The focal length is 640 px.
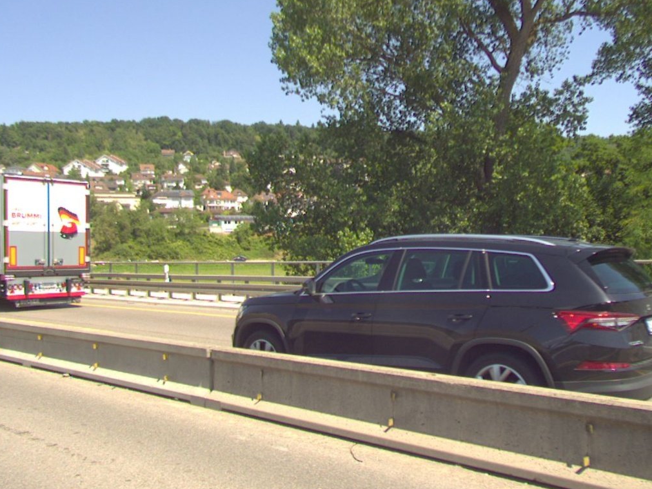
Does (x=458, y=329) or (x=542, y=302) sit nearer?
(x=542, y=302)

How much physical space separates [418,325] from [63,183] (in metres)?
16.6

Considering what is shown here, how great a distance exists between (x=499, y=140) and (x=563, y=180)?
371 cm

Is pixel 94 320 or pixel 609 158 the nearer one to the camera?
pixel 94 320

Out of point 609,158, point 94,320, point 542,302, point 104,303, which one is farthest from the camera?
point 609,158

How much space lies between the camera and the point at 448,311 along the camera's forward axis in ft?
17.5

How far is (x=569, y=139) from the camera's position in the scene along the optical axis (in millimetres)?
27544

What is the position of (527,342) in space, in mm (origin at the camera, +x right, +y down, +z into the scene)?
(1540, 731, 4889)

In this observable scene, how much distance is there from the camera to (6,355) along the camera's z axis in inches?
372

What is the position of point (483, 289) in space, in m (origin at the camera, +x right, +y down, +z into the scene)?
(1.28, 0.36, 5.19)

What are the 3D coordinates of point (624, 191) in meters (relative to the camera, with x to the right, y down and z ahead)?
(13.62, -2.32, 29.19)

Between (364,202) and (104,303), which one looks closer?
(104,303)

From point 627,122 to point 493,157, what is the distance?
20.3 m

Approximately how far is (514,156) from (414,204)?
244 inches

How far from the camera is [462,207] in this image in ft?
99.1

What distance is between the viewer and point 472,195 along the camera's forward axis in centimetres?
3264

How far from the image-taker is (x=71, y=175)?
19538 mm

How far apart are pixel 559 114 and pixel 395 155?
8.24m

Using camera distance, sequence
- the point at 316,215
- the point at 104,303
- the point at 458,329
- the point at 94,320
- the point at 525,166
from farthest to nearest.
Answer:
1. the point at 316,215
2. the point at 525,166
3. the point at 104,303
4. the point at 94,320
5. the point at 458,329

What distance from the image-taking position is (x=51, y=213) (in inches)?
752

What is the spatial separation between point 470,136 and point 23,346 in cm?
2017

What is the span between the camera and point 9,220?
17.8 meters

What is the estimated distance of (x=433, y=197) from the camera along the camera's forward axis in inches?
1183
